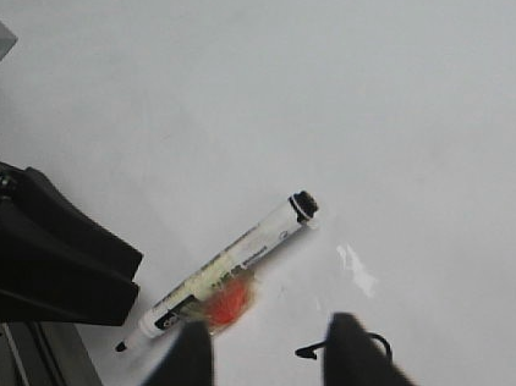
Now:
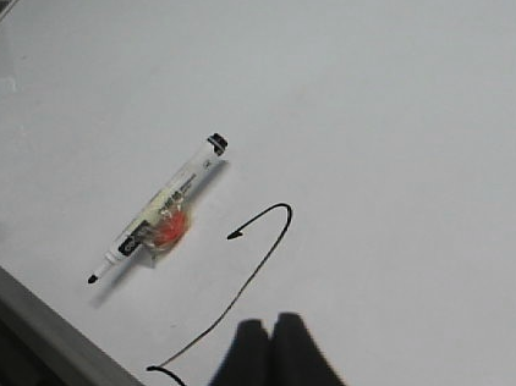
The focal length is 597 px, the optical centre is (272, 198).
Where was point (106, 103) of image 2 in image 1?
[176, 47]
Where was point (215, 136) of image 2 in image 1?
[302, 195]
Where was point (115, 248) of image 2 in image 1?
[151, 320]
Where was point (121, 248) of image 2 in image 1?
[158, 323]
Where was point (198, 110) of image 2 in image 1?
[288, 112]
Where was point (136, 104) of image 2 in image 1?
[211, 65]
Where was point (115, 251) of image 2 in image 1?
[150, 323]
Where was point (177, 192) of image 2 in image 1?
[239, 266]
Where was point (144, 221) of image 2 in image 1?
[191, 296]
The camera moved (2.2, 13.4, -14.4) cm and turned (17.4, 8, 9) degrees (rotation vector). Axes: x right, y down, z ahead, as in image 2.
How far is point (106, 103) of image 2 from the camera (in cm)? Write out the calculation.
In image 1: (176, 47)
Lens distortion: small
Without the rotation = (176, 47) rotated by (-17.4, -8, -9) degrees = (83, 253)
Disparity in y = 253 - 103 = 150 px
Pixels from centre = 253 - 198 = 55 px
Depth = (focal length * move down - pixels from centre * move ahead) / disparity = (597 * 13.4 - 55 * (-14.4)) / 150 = (7999.8 - (-792)) / 150 = 8791.8 / 150 = 58.6 cm
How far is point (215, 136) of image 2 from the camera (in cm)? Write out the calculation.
In image 1: (302, 195)
Lens distortion: small
Without the rotation = (302, 195) rotated by (-17.4, -8, -9) degrees = (232, 383)
Disparity in y = 383 - 136 = 247 px
Pixels from centre = 383 - 198 = 185 px
Depth = (focal length * move down - pixels from centre * move ahead) / disparity = (597 * 13.4 - 185 * (-14.4)) / 247 = (7999.8 - (-2664)) / 247 = 10663.8 / 247 = 43.2 cm
